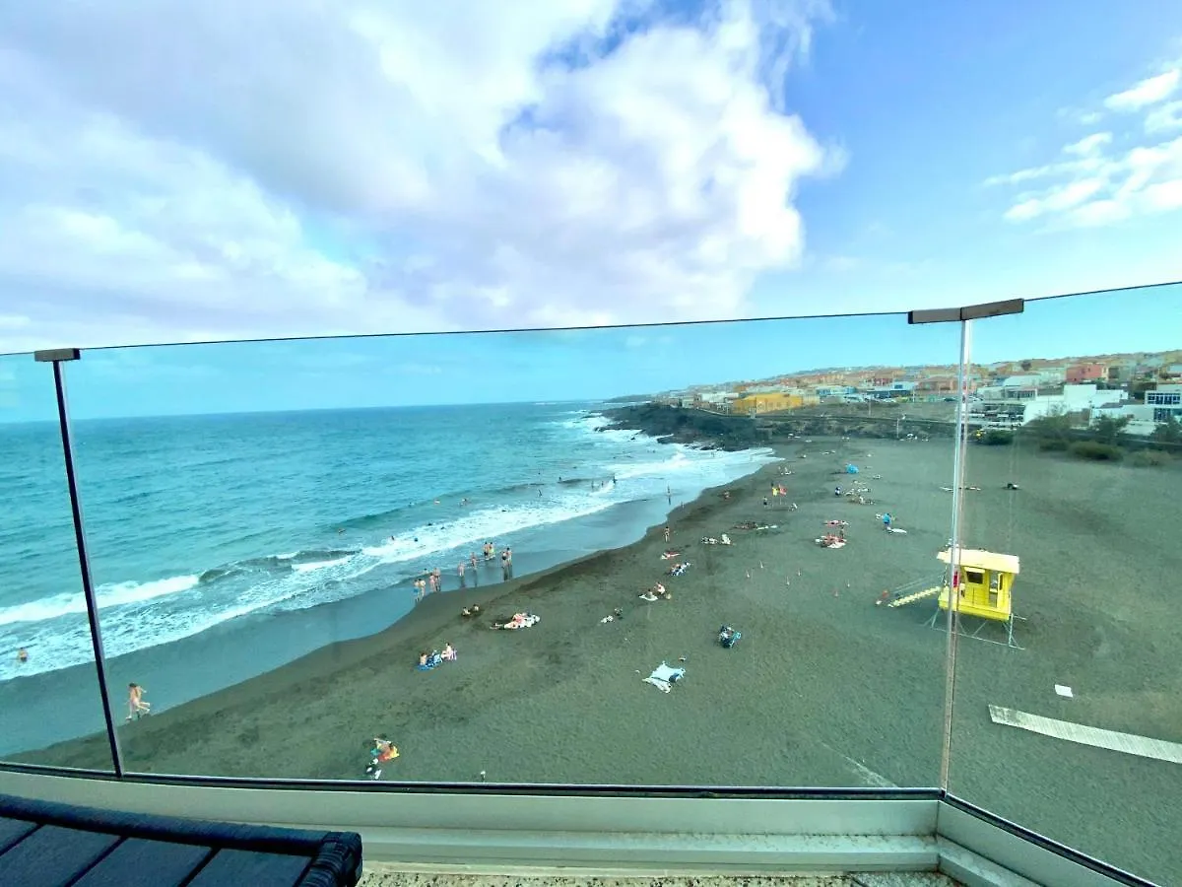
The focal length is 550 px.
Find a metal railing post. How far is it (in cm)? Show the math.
Pixel: (959, 484)
Opposite edges: (942, 788), (967, 307)
Size in the image = √((967 - 942)² + (788 - 307)²) = 482 px
Physical size ≈ 93.1 cm
Depth = focal length · physical size / size in the image = 550 · 93.1 / 482 = 106.2 cm
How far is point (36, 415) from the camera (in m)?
1.17
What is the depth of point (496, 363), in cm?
130.0
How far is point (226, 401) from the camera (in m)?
1.28
